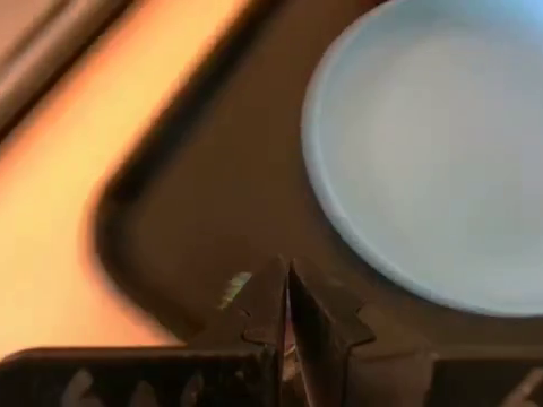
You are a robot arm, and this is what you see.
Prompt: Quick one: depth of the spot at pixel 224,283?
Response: 0.271m.

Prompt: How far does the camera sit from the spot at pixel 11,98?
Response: 0.313m.

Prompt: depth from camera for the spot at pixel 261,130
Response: 0.306m.

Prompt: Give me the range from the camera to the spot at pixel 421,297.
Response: 0.268m.

